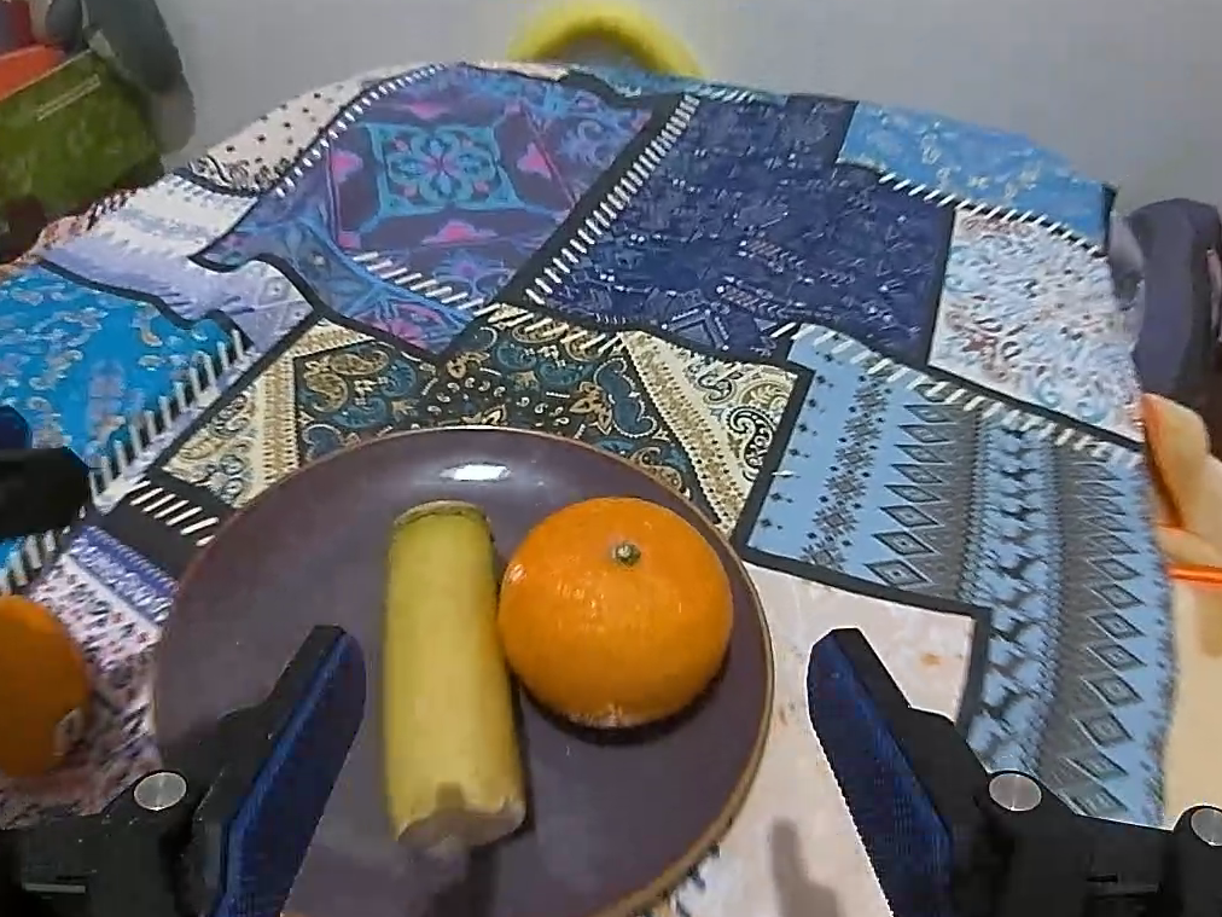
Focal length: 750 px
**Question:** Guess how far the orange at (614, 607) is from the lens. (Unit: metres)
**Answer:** approximately 0.189 metres

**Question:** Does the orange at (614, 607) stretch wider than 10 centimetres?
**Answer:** no

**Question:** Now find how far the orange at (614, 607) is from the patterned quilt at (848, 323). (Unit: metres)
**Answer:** approximately 0.225 metres

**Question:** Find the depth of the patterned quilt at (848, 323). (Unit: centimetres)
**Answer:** approximately 34.6 centimetres

